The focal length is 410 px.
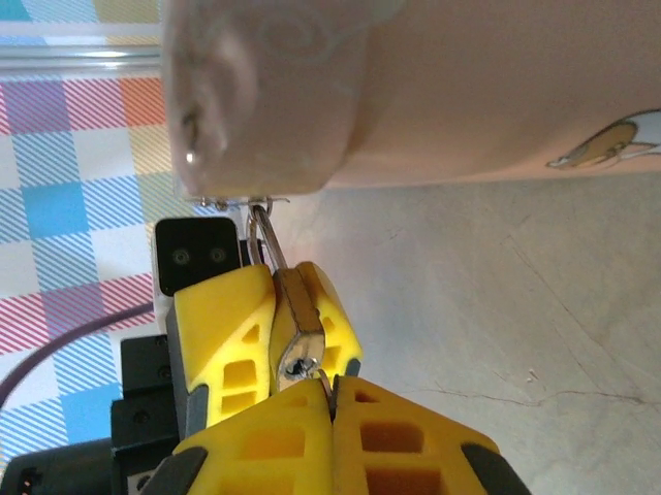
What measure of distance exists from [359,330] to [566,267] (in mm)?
176

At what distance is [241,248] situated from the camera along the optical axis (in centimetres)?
21.6

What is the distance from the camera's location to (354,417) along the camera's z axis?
0.235 ft

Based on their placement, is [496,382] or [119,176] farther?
[119,176]

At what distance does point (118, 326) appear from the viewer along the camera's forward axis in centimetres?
70.0

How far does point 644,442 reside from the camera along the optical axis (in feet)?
0.35

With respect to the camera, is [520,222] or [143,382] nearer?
[520,222]

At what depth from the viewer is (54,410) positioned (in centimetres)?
66.1

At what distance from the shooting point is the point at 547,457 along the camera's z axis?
139 millimetres

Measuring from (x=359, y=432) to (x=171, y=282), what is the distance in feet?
0.49

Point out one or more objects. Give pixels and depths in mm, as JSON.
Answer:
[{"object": "key", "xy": [326, 386], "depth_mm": 85}]

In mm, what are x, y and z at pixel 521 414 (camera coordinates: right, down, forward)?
(72, 61, 148)

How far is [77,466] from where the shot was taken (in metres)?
0.19

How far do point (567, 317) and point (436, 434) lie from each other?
8.0 centimetres

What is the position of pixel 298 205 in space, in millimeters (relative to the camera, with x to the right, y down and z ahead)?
(-24, -39, 368)

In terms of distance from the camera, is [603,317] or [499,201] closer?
[603,317]

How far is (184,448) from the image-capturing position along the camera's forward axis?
0.06 meters

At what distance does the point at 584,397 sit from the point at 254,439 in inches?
4.11
